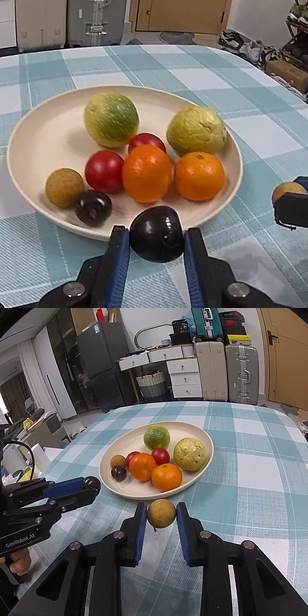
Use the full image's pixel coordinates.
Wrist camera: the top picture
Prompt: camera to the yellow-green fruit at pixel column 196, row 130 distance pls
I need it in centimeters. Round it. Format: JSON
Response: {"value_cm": 23}

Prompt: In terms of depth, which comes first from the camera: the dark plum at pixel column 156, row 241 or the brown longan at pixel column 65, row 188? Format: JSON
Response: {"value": "dark plum"}

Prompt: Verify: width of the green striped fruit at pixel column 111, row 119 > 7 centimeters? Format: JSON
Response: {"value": false}

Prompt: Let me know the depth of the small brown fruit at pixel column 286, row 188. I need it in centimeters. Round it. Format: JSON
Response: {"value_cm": 16}

